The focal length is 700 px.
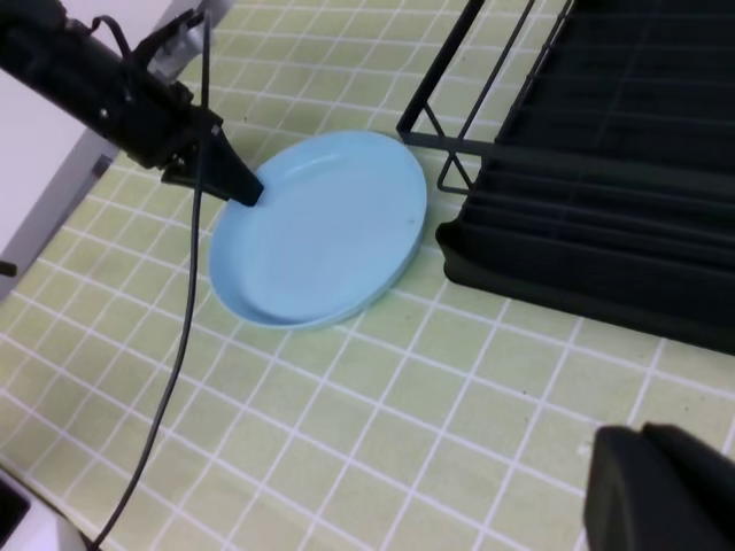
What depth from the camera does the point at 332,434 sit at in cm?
44.4

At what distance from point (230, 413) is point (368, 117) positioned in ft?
0.85

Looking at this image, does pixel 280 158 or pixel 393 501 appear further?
pixel 280 158

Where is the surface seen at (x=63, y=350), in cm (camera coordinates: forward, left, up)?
(57.1, 23.7, -4.5)

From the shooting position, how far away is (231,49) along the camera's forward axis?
679 mm

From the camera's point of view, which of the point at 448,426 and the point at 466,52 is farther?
the point at 466,52

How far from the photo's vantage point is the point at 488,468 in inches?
15.65

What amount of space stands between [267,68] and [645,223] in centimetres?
37.6

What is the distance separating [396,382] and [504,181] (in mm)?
155

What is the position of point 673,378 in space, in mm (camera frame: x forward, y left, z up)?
(384, -174, -45)

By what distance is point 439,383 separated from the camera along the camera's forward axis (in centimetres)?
43.3

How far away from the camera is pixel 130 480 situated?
19.15 inches

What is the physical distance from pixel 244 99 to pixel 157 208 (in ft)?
0.42

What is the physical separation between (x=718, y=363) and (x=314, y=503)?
0.24m

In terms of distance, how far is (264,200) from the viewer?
563 millimetres

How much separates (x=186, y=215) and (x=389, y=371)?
0.25 meters

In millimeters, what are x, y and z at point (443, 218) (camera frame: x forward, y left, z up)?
(489, -62, 54)

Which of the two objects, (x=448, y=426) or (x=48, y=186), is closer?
(x=448, y=426)

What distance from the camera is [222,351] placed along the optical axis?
1.669 ft

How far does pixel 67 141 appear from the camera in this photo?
71.4 centimetres

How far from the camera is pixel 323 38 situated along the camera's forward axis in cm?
63.4
